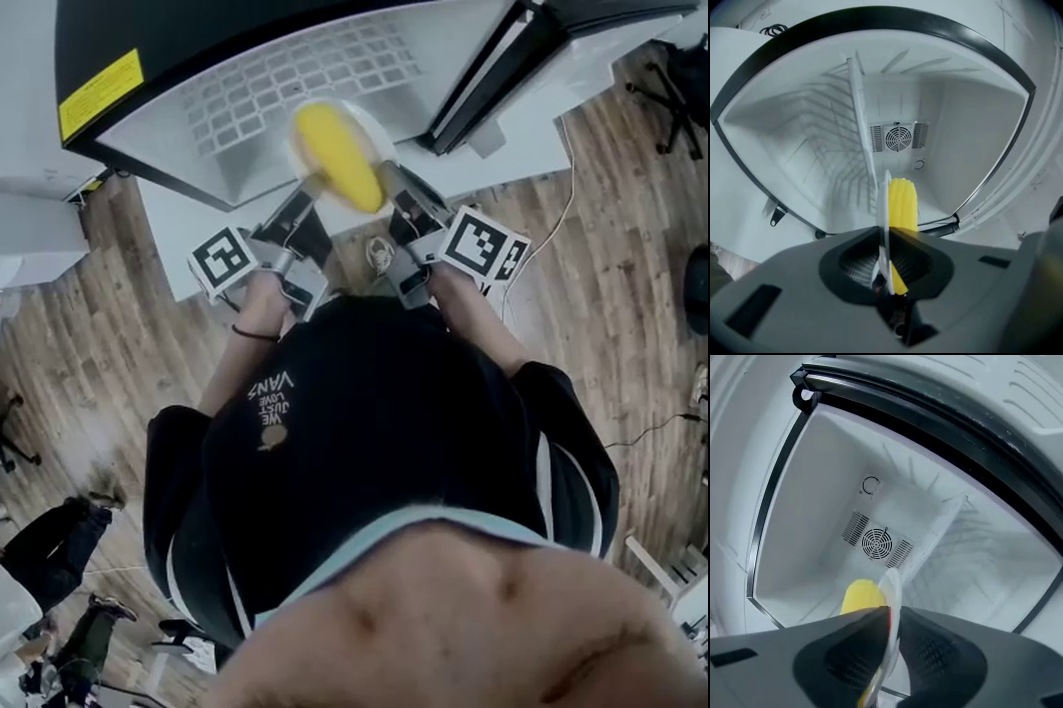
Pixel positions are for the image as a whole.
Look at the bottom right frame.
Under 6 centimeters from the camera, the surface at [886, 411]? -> no
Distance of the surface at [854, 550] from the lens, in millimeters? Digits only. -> 412
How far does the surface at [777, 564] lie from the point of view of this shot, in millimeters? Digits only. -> 270
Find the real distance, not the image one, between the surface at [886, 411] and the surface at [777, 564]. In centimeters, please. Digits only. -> 32.3
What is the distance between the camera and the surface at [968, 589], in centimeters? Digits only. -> 32.7
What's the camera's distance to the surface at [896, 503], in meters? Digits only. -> 0.373
